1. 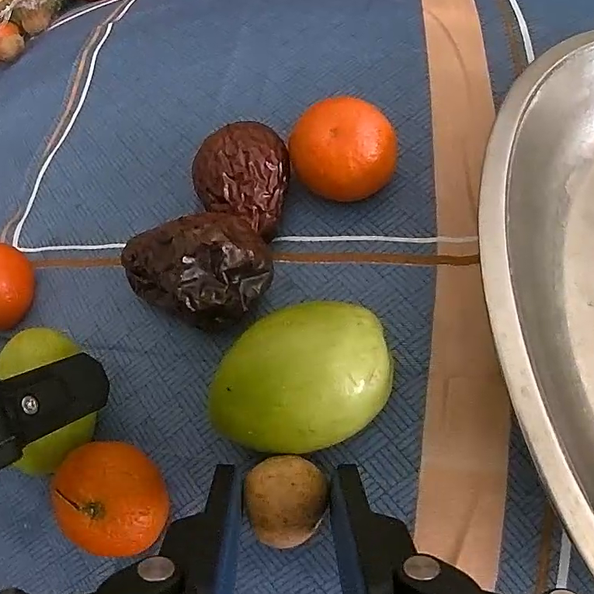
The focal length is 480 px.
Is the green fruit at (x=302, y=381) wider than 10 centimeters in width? no
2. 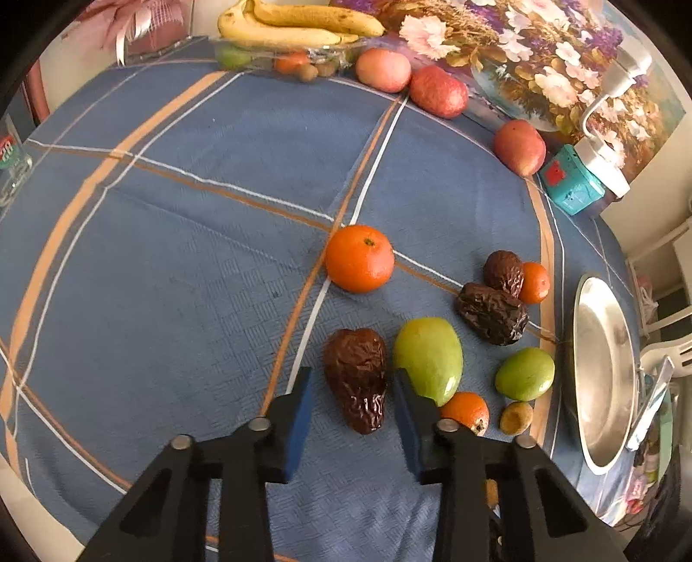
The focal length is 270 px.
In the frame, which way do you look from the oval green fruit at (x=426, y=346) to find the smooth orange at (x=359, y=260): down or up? up
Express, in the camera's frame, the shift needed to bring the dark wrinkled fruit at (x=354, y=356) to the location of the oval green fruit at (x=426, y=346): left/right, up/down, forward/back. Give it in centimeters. right 3.6 centimeters; up 0.3 centimeters; forward 0.6 centimeters
